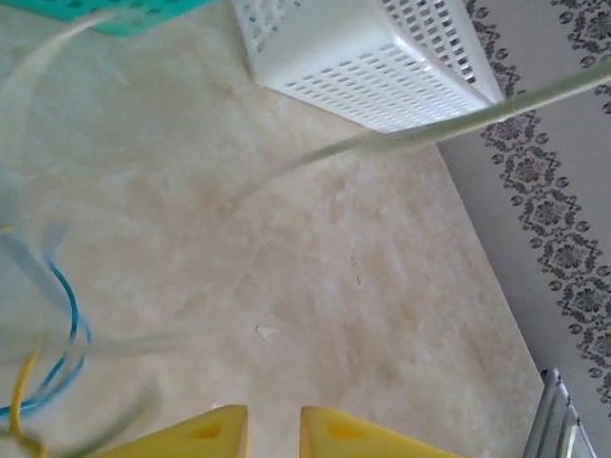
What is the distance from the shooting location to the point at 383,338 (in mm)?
350

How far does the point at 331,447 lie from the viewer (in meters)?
0.07

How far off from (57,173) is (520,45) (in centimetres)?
61.6

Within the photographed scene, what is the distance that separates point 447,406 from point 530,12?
49.9 centimetres

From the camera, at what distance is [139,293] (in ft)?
0.67

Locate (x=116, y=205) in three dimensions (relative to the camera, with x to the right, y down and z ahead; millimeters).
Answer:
(-82, -10, 213)

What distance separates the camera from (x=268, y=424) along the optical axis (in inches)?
9.23

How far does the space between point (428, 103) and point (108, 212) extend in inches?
10.17

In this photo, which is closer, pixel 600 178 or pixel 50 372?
pixel 50 372

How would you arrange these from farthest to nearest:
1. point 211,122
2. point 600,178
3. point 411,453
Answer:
point 600,178
point 211,122
point 411,453

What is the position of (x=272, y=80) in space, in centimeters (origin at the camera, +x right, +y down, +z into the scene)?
(-2.2, -9.8, 33.7)

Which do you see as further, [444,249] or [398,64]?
[444,249]

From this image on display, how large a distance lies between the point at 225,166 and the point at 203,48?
0.08m

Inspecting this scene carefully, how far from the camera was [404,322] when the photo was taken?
1.264 feet

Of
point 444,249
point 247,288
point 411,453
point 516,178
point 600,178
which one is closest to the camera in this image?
point 411,453

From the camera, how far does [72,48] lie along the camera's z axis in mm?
227

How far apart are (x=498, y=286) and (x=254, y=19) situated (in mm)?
437

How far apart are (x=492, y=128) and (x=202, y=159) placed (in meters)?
0.51

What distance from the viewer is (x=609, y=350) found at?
640 millimetres

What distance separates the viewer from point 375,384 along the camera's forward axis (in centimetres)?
31.9

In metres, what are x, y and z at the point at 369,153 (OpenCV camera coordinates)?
(0.056, -0.067, 0.456)

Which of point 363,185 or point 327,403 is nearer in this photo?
point 327,403

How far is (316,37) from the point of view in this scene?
0.29 meters
